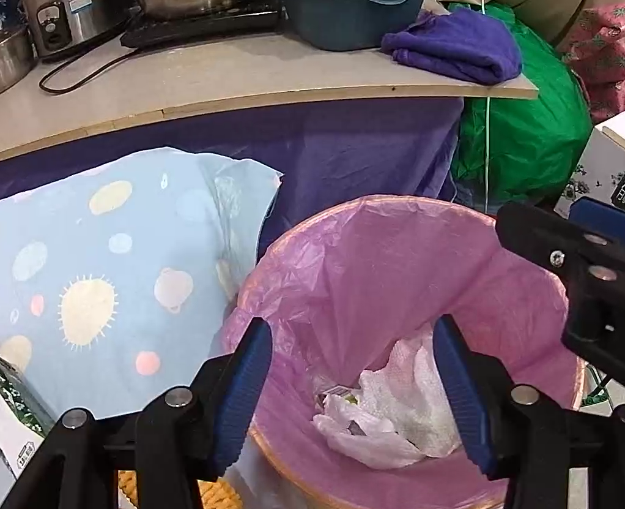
Measured in 3D, the distance from the pink-lined trash bin seen at (387, 256) to the spot at (191, 283) is 0.169 m.
The depth of the pink-lined trash bin seen at (387, 256) is 0.326 m.
Depth comparison of the spot at (506, 445) and the counter seen at (203, 90): the farther is the counter seen at (203, 90).
Of the blue dotted tablecloth seen at (63, 256) and the purple cloth seen at (454, 45), the one in front from the camera's view is the blue dotted tablecloth.
